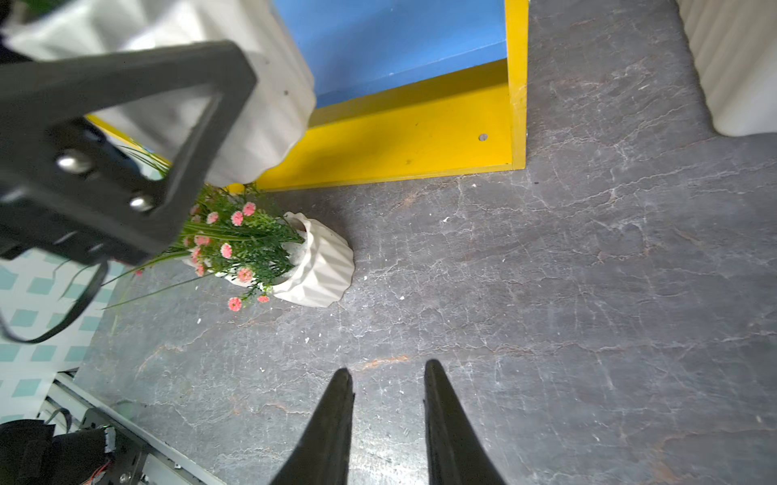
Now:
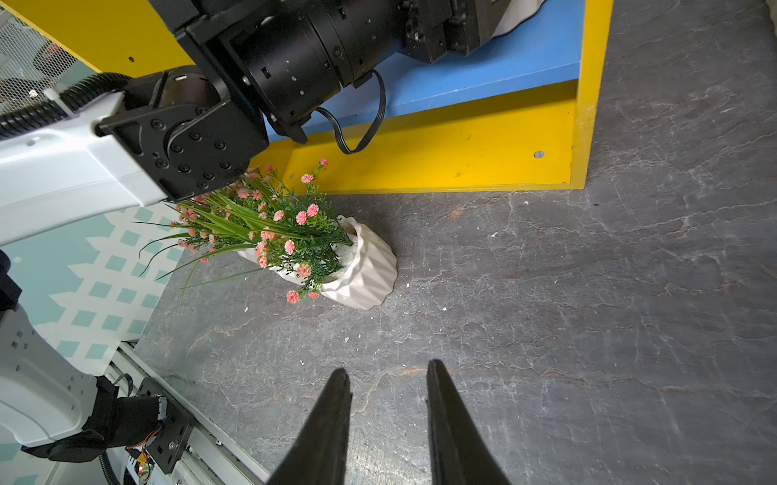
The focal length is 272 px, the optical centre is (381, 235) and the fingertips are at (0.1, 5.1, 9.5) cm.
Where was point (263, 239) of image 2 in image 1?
[197, 245]
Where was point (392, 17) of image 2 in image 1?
out of view
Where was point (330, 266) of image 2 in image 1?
[280, 266]
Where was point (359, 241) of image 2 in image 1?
[309, 237]
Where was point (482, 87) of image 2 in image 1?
[417, 69]
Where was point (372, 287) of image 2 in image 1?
[327, 284]
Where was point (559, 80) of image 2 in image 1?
[489, 60]
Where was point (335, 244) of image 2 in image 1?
[283, 243]
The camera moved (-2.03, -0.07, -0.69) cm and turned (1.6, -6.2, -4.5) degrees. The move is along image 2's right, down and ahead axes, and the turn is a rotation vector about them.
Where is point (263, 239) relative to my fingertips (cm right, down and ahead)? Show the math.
Same point in image 1: (197, 245)
Lens distortion: small
Without the rotation = (197, 245) rotated by (-1.6, 6.2, 4.5) degrees = (237, 239)
Shift in x = 237 - 263 = -26 px
Pixels from centre = 237 - 381 = -144 px
Depth = (focal length × move right - pixels from centre × move ahead) / shift = (272 × (-2.03) - (-144) × (-0.69)) / (-26) = (-552.16 - 99.36) / (-26) = -651.52 / (-26) = 25.1 cm
Right of the camera = (x - centre x) × depth / focal length = (263 - 381) × 25.1 / 272 = -10.9 cm
Down from the camera = (y - centre y) × depth / focal length = (239 - 235) × 25.1 / 272 = 0.4 cm
Offset = (right, down, depth) - fingertips = (-10.9, 0.4, 25.1) - (0.1, 5.1, 9.5) = (-11.0, -4.7, 15.6) cm
Between the fingers? no
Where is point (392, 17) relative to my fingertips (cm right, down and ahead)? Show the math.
Same point in image 1: out of view, so can't triangulate
Depth by eye ≈ 19.2 cm
Right of the camera ≈ 0.7 cm
Down from the camera ≈ -14.3 cm
Offset = (right, down, depth) - fingertips = (0.7, -14.3, 19.2) - (0.1, 5.1, 9.5) = (0.6, -19.4, 9.7) cm
Between the fingers? no
